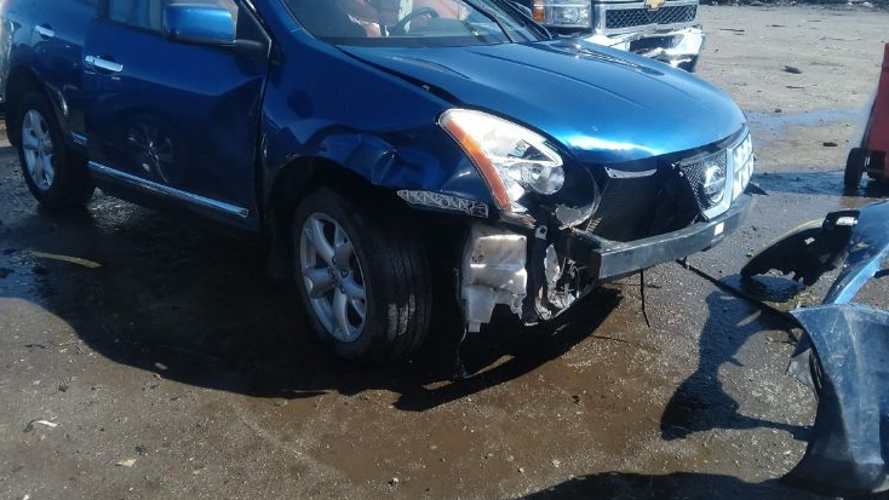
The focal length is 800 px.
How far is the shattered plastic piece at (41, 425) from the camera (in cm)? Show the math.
Edges: (24, 428), (58, 426)
Actual span ≈ 12.7 cm
Span in the image = √((58 − 24)² + (428 − 426)²) = 34 px
Depth = focal length × actual span ÷ span in the image = 800 × 12.7 ÷ 34 = 298.8 cm
